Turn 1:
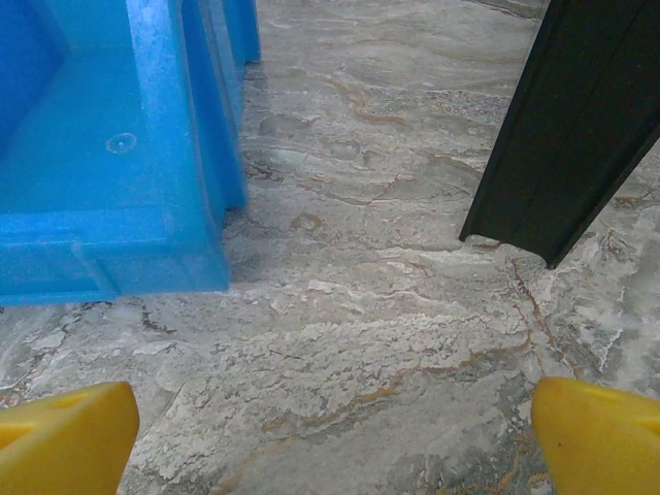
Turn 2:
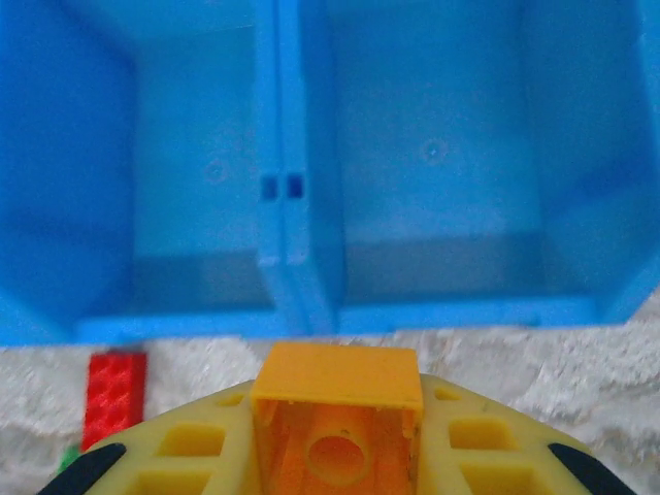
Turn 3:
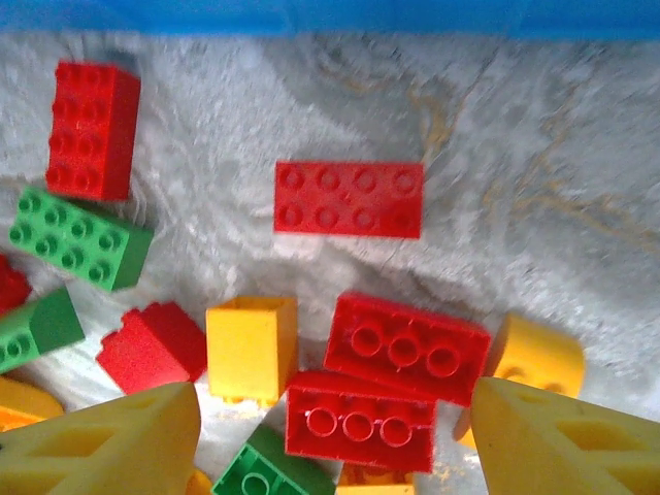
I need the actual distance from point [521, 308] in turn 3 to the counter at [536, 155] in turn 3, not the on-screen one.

About 2.7 inches.

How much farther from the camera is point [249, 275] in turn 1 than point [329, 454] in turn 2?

3.9 inches.

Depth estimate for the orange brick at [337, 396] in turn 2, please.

About 2.8 inches.

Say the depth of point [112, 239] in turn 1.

About 4.8 inches.

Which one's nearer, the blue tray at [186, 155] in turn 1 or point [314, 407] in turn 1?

The blue tray at [186, 155] in turn 1.

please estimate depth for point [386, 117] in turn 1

About 9.6 inches.

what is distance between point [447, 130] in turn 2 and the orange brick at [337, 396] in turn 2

About 9.2 inches.

